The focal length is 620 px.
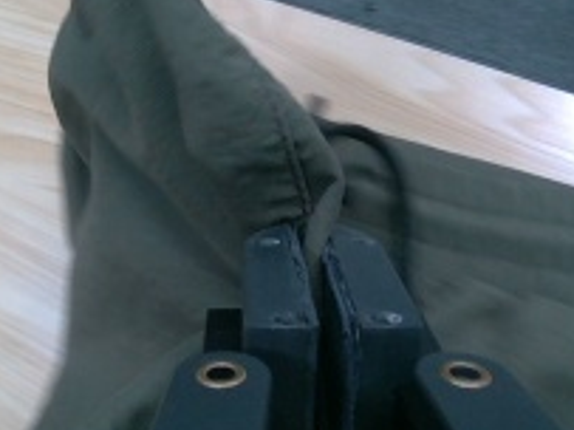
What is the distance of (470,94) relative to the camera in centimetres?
27.5

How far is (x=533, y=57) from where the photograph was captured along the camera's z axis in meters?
1.245

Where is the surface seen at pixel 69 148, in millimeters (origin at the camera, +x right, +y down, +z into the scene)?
(-98, -30, 272)

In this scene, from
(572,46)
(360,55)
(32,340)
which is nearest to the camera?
(32,340)

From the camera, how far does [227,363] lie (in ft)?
0.238

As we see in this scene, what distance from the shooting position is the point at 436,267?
0.230 meters

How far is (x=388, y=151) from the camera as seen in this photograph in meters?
0.255

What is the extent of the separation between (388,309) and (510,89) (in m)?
0.223

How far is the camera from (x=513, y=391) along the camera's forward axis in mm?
69

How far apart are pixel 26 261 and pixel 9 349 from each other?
0.037 m

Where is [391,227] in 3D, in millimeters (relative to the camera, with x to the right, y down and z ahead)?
(40, 5, 241)

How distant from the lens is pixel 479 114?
0.269 meters

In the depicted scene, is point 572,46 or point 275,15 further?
point 572,46

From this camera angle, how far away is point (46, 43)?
0.311m

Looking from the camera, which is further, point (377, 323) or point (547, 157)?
point (547, 157)

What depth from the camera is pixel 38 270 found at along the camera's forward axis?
0.784 ft

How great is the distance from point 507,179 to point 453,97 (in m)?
0.050

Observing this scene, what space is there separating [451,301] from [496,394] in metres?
0.159

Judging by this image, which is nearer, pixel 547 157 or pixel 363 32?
pixel 547 157

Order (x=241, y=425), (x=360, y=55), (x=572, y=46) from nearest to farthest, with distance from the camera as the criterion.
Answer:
(x=241, y=425), (x=360, y=55), (x=572, y=46)

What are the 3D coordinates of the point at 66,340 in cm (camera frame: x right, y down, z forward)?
(-8.1, 4.6, 22.1)

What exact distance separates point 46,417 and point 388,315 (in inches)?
6.66

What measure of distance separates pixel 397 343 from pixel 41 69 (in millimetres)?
276
